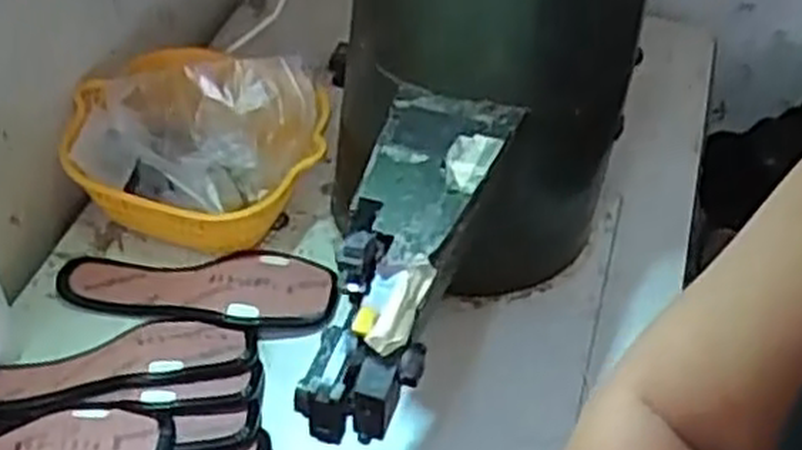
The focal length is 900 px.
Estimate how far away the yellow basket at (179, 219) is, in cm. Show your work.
Edge pixels: (58, 149), (327, 149)
Actual size ≈ 22.5 cm
Size in the image = 327 − 58 = 269 px
Depth = focal length × actual size ÷ size in the image = 900 × 22.5 ÷ 269 = 75.3 cm
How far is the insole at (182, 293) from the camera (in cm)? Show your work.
Edge pixels: (57, 293), (339, 293)
Actual size ≈ 22.4 cm
Size in the image = 339 − 57 = 282 px
Depth = focal length × actual size ÷ size in the image = 900 × 22.4 ÷ 282 = 71.5 cm
